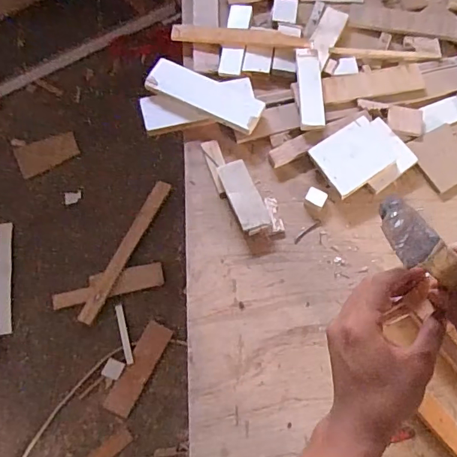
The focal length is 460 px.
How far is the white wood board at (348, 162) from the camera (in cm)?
73.2
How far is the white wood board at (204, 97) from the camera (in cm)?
74.3
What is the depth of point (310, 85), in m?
0.76
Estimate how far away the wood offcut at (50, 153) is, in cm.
156.7
